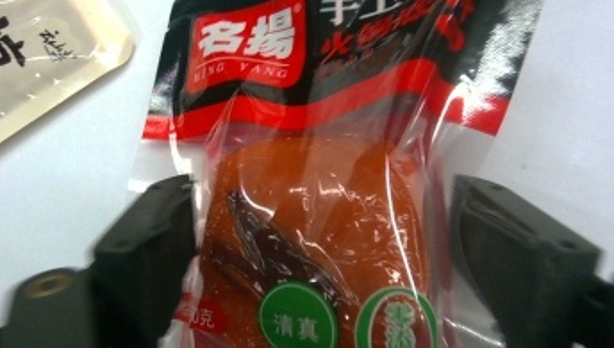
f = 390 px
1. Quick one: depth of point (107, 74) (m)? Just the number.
0.139
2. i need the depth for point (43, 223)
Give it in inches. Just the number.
5.0
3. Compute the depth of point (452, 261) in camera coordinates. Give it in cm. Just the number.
9.2
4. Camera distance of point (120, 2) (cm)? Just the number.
14.8
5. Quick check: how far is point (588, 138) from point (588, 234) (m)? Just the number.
0.028
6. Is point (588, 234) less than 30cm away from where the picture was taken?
yes
